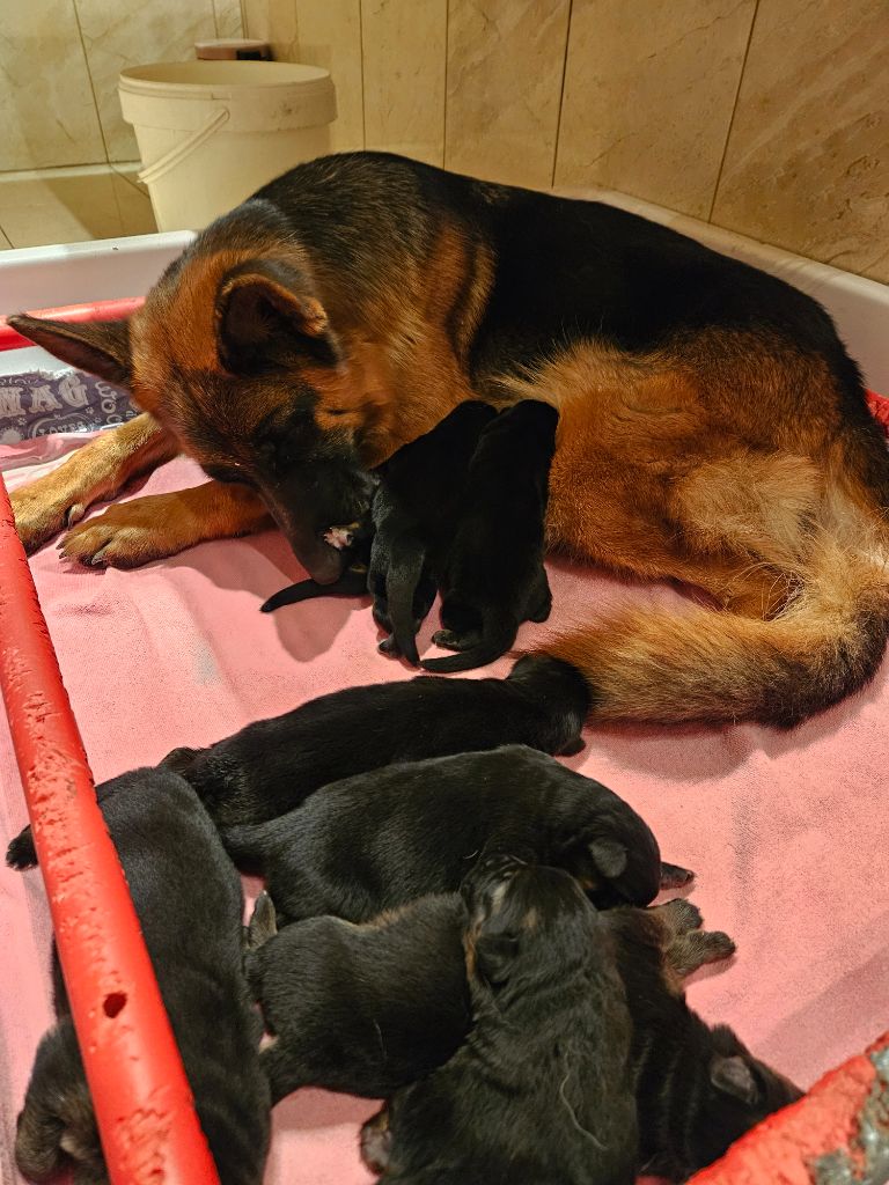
Need to know how long the white plastic bucket is before moving on.
=> 0.27 m
How far away does the white plastic bucket sit from the point where this was shot?
=> 1.34 m
